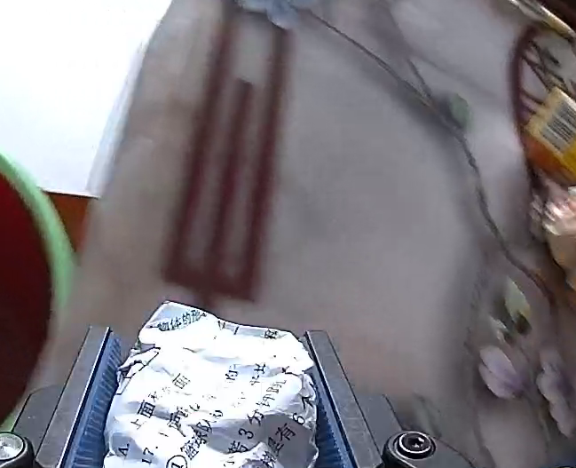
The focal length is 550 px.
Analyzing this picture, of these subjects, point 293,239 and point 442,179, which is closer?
point 293,239

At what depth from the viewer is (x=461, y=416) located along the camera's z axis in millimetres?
256

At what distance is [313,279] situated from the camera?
0.26 m

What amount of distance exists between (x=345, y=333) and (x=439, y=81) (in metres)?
0.20

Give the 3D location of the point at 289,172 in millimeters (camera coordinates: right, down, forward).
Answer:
(1, -31, 277)

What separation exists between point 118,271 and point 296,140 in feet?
0.39

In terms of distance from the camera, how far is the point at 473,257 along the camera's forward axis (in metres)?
0.30

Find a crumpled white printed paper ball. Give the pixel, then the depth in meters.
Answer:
[214, 466], 0.087 meters

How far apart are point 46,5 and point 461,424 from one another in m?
1.31

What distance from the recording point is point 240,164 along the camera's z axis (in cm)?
26.8

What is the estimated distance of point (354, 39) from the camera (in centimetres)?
34.4

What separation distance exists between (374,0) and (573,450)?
0.33 meters

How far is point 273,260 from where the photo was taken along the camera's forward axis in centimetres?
25.3

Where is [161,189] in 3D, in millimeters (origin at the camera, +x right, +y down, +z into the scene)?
(-59, -21, 248)

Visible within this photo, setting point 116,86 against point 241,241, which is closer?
point 241,241

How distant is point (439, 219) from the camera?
0.30 metres

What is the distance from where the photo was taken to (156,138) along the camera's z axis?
0.861 ft

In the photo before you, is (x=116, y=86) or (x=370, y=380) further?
(x=116, y=86)
